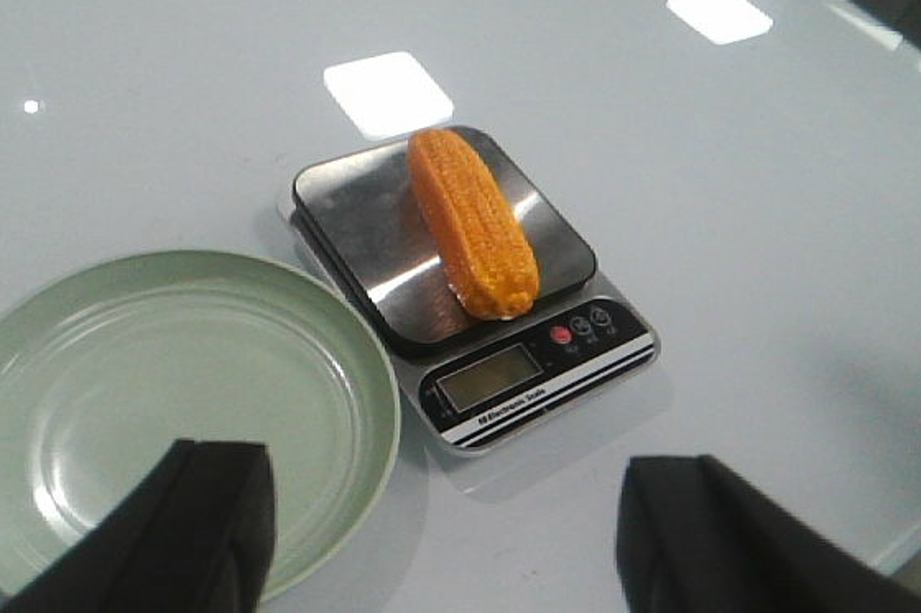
> With the camera held level facing north, which way from centre lies the pale green plate located at (x=145, y=350), west or east?
west
> Would the horizontal pixel coordinate of the centre be larger than that of the pale green plate located at (x=145, y=350)?
yes
